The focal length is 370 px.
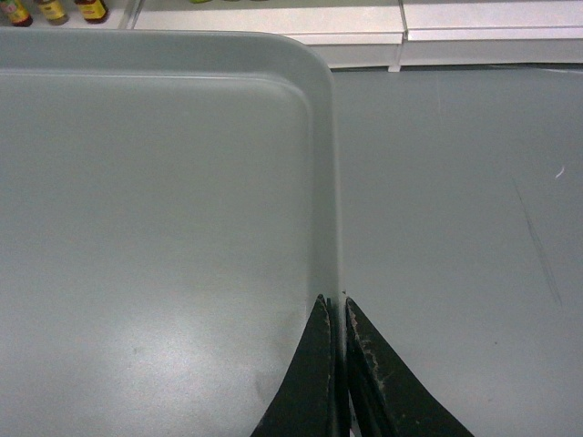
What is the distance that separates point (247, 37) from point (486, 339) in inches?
37.65

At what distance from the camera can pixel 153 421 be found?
3.78 inches

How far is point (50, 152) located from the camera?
0.136 metres

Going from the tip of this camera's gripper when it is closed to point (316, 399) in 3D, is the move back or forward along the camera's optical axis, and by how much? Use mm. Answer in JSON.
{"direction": "back", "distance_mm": 38}

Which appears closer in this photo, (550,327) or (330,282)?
(330,282)

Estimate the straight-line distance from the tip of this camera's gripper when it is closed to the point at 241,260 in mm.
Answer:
31

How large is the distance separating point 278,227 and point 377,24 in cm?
129.8

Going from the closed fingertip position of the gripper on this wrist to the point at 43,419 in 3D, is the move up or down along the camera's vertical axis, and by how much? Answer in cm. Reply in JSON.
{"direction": "down", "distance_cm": 2.9}

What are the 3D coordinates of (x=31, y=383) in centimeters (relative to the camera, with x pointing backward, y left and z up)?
(-9.7, 7.1, -4.3)

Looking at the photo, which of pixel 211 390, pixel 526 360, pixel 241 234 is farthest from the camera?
pixel 526 360

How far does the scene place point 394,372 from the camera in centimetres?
6.9

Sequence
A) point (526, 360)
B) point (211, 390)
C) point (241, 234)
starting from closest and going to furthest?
point (211, 390), point (241, 234), point (526, 360)

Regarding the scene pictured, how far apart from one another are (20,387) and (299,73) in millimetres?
137

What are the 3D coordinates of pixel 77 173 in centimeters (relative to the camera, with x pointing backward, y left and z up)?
(-13.2, 7.9, 1.8)

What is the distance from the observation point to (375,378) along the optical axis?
6.8 cm

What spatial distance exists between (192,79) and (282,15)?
127.6 cm

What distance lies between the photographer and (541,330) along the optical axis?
0.881 m

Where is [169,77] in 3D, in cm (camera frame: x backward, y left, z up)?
(-15.3, 5.3, 6.2)

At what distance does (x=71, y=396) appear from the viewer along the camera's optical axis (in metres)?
0.097

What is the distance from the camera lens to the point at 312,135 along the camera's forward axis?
0.464 feet

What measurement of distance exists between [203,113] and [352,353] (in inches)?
4.34

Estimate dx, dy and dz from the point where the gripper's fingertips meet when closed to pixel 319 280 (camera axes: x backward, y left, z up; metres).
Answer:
(-0.005, 0.002, 0.006)

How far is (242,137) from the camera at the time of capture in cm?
14.2

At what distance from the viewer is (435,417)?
0.061 metres

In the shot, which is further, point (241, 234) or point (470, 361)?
point (470, 361)

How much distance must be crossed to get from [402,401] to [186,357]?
6.2 cm

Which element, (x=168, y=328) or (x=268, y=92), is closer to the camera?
(x=168, y=328)
